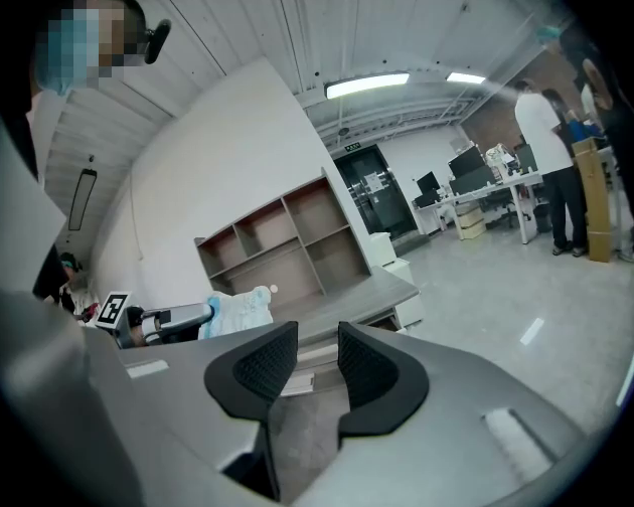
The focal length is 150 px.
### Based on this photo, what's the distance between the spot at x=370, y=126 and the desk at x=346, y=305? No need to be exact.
3.8 metres

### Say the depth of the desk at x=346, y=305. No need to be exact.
0.5 metres

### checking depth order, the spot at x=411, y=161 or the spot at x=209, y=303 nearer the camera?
the spot at x=209, y=303

